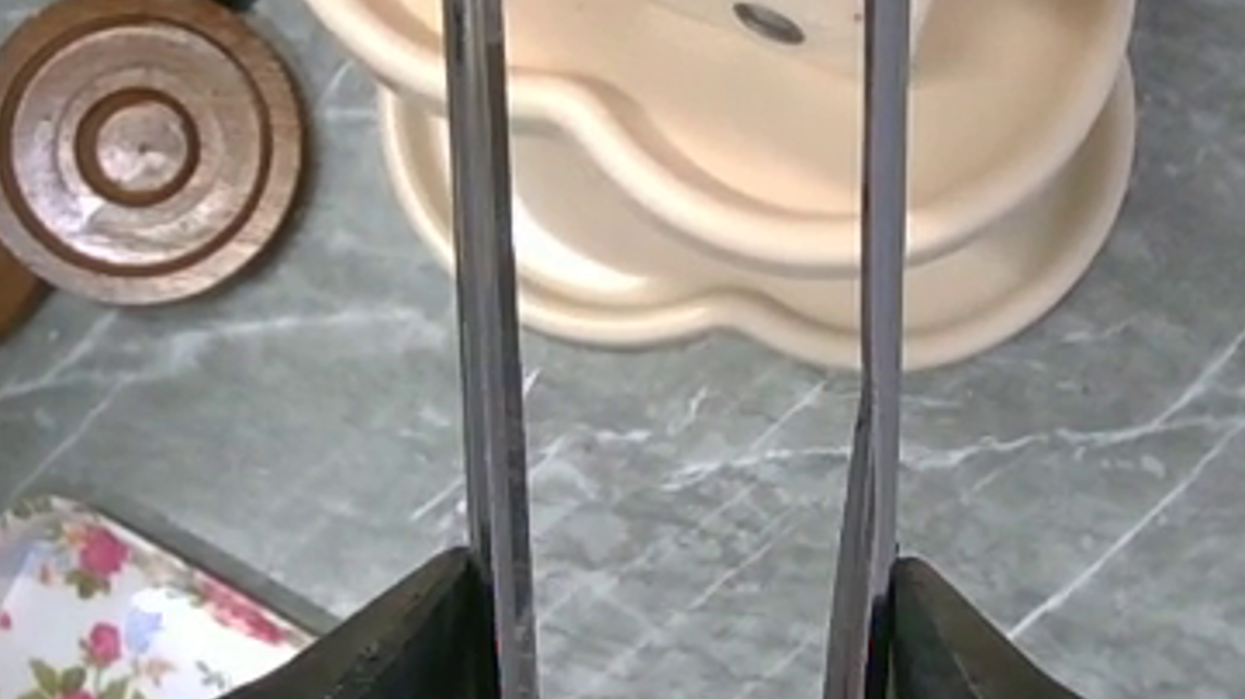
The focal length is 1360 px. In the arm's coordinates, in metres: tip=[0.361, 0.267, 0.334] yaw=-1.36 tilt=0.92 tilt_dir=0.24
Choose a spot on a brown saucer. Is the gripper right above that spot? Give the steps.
Brown saucer: at (136, 122)
Spot straight below the gripper: (769, 508)
Error right in the picture: about -0.213 m
Error up in the picture: about 0.132 m
Picture right, in the arm's axes = (cos(yaw), sin(yaw)) = (cos(-1.36), sin(-1.36)) = (0.209, -0.978)
Picture up, in the arm's axes = (-sin(yaw), cos(yaw)) = (0.978, 0.209)
Move = error right * picture right + error up * picture up = -0.213 * (0.209, -0.978) + 0.132 * (0.978, 0.209) = (0.085, 0.236) m
New position = tip + move = (0.361, 0.267) + (0.085, 0.236) = (0.446, 0.503) m
Length of the move = sqrt(0.085^2 + 0.236^2) = 0.251 m
Lined up (within 0.02 m)? 0.251 >= 0.02, so no
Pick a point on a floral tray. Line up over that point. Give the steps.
Floral tray: at (74, 641)
Spot straight below the gripper: (769, 508)
Error right in the picture: about -0.242 m
Error up in the picture: about -0.045 m
Picture right, in the arm's axes = (cos(yaw), sin(yaw)) = (cos(-1.36), sin(-1.36)) = (0.209, -0.978)
Picture up, in the arm's axes = (-sin(yaw), cos(yaw)) = (0.978, 0.209)
Move = error right * picture right + error up * picture up = -0.242 * (0.209, -0.978) + (-0.045) * (0.978, 0.209) = (-0.095, 0.227) m
New position = tip + move = (0.361, 0.267) + (-0.095, 0.227) = (0.266, 0.494) m
Length of the move = sqrt((-0.095)^2 + 0.227^2) = 0.246 m
Already lined up (within 0.02 m)? 0.246 >= 0.02, so no
